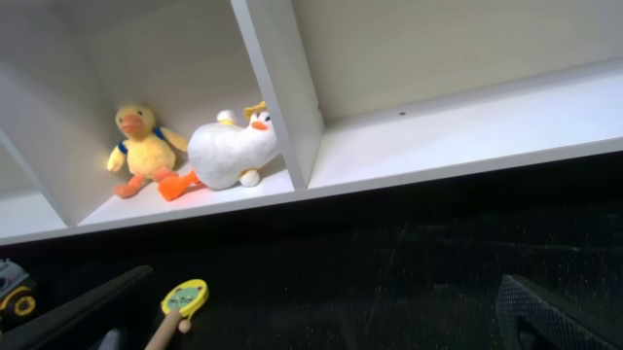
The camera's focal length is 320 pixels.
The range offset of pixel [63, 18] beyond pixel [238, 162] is eight centimetres.
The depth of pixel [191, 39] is forty-two centimetres.
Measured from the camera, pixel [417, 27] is forty-one centimetres away.
